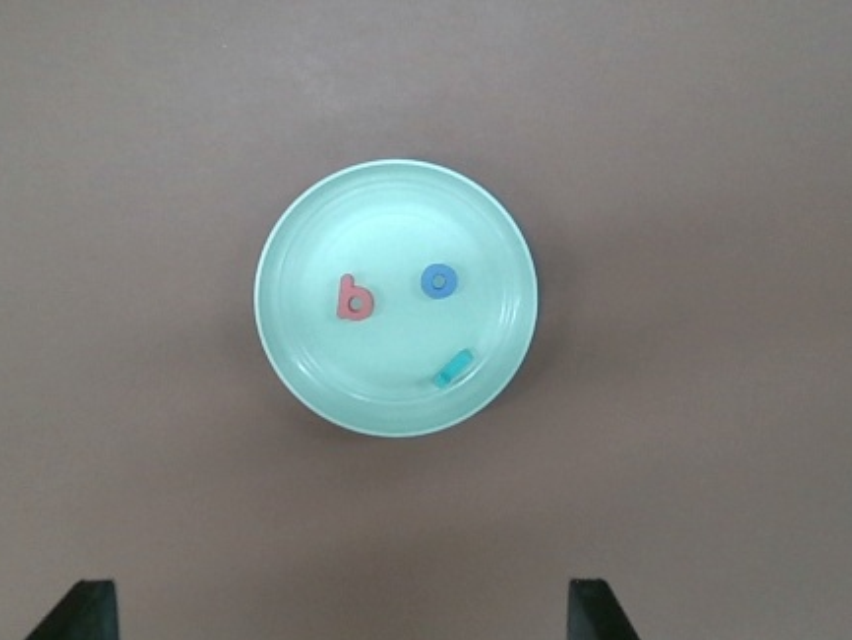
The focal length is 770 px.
the blue plate at column 394, row 274 est. width = 19.7 centimeters
